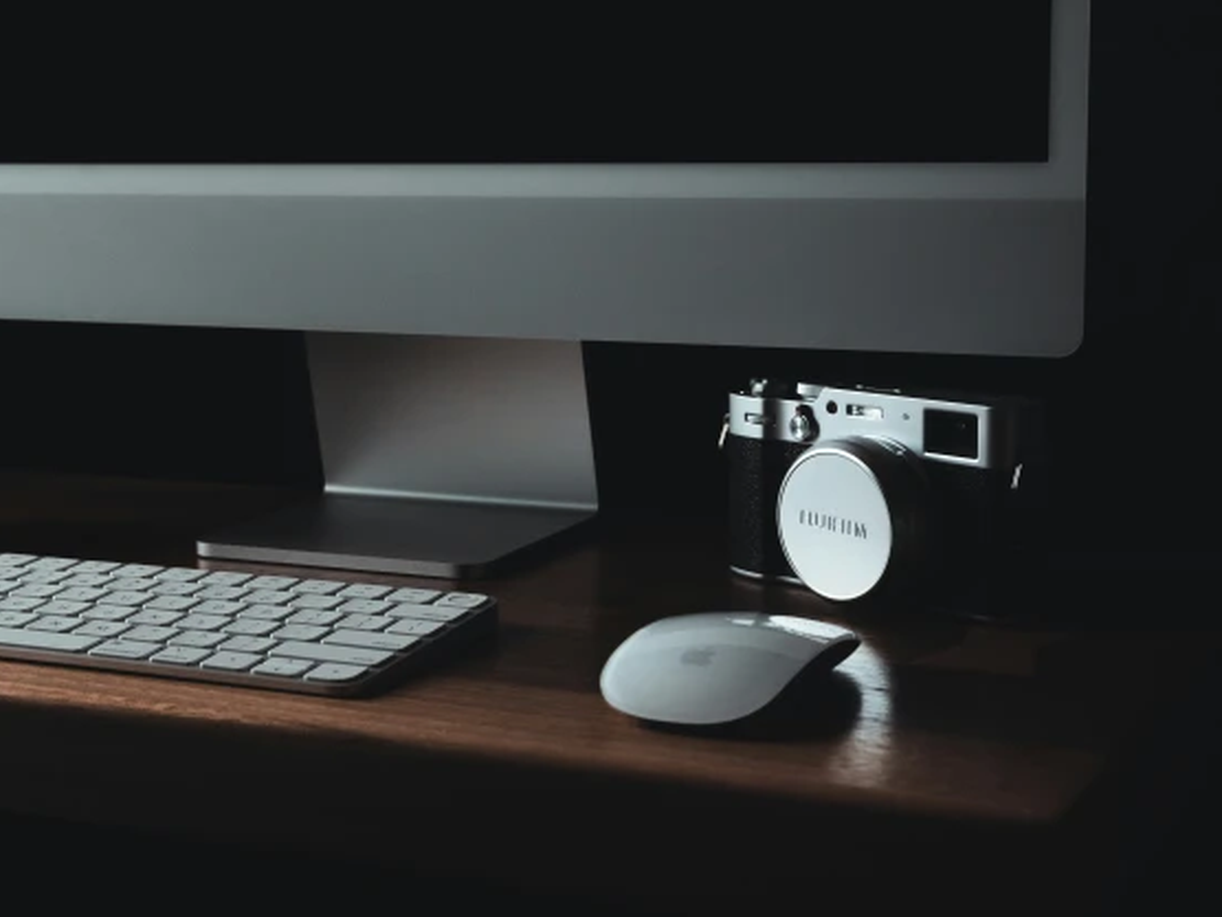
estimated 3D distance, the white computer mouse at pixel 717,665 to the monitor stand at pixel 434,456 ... 12.7 inches
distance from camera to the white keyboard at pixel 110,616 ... 34.6 inches
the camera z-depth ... 36.1 inches
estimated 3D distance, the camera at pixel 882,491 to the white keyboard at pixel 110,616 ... 10.4 inches
